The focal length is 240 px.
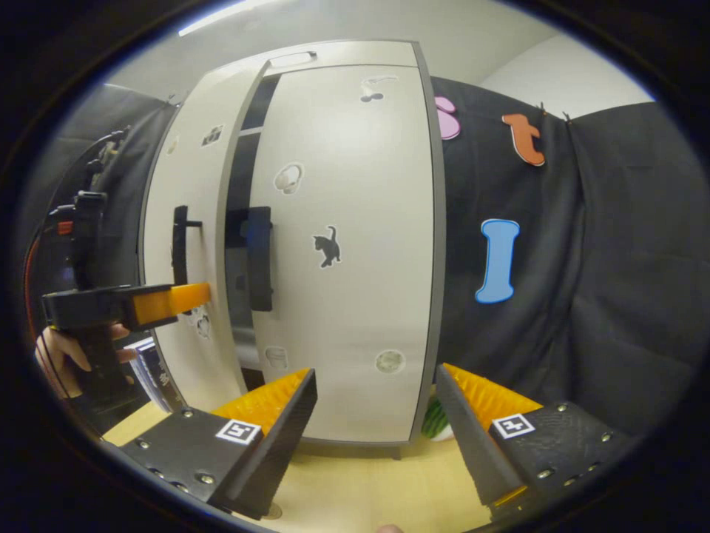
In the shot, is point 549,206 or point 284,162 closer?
point 284,162

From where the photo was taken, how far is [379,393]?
313 millimetres

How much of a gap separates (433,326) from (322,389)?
0.654ft

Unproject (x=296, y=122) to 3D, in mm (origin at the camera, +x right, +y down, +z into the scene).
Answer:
(-92, -243, 285)

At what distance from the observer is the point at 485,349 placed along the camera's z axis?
694mm

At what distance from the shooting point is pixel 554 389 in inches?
24.94

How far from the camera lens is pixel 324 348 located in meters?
0.31

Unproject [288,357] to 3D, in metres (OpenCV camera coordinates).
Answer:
(-0.099, 0.151, 0.316)

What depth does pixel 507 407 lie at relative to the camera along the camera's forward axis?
75 millimetres

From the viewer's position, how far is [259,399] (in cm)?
9.9

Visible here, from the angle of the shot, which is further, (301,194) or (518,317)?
(518,317)

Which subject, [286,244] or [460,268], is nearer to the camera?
[286,244]

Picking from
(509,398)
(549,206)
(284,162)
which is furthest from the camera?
(549,206)

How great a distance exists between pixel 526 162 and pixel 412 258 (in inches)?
28.91

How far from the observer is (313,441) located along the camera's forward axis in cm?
36.2

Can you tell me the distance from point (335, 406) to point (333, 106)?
1.730 feet

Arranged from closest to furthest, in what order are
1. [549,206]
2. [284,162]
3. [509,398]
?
[509,398] < [284,162] < [549,206]

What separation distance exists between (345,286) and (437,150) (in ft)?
0.80

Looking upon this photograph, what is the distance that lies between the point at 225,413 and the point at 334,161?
1.033 ft

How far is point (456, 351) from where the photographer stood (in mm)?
707

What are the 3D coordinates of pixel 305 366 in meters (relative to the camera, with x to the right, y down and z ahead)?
(-0.076, 0.165, 0.315)

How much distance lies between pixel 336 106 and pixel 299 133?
74 mm

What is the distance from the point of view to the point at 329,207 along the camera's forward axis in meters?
0.29
